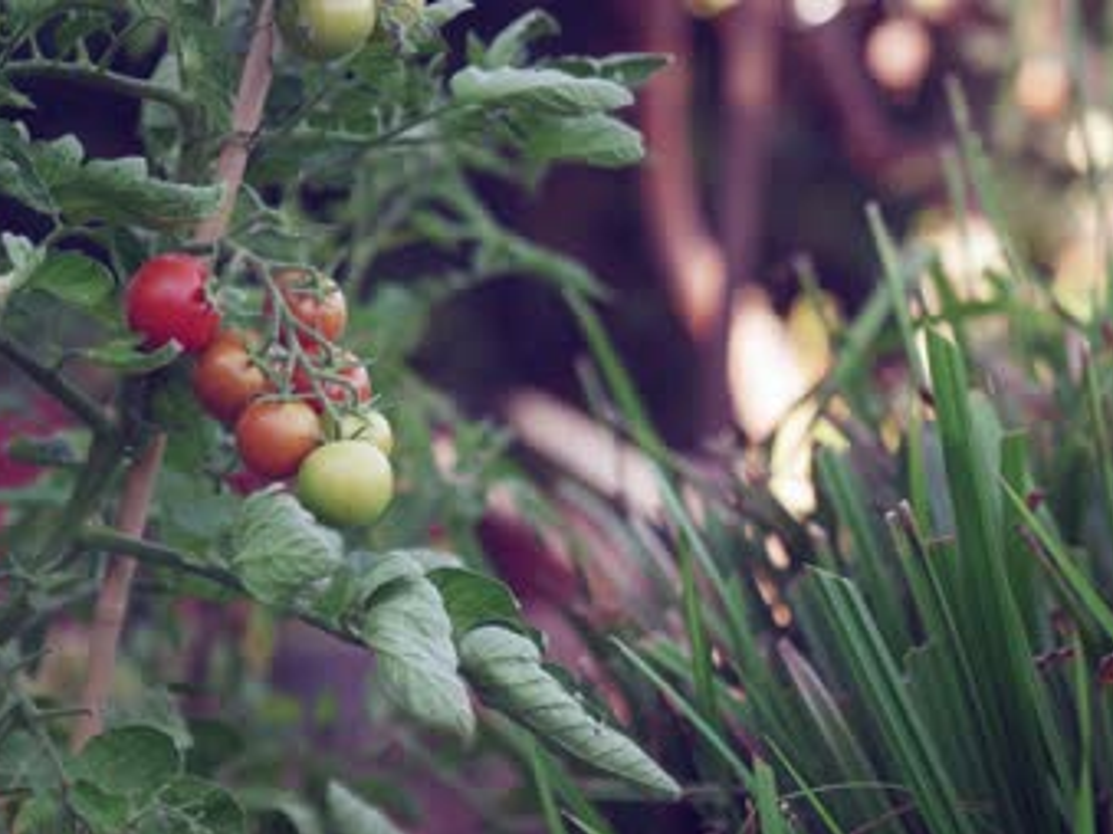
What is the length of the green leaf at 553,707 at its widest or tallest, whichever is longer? 7.8 cm
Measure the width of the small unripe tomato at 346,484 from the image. 2.8 cm
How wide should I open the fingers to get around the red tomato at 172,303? 2.6 cm
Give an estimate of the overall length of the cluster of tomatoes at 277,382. 10.3 cm
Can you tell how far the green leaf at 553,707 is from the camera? 79.8 cm
